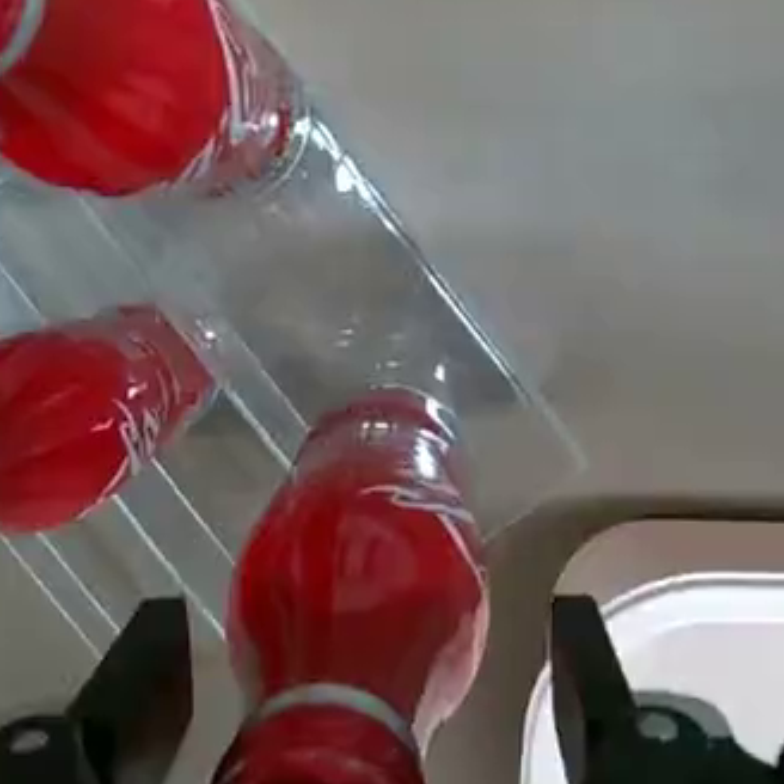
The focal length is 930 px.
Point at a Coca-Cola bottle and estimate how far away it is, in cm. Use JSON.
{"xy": [357, 620], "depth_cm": 15.0}
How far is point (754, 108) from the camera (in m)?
0.418
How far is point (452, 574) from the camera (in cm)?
17.1
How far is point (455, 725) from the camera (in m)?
0.453
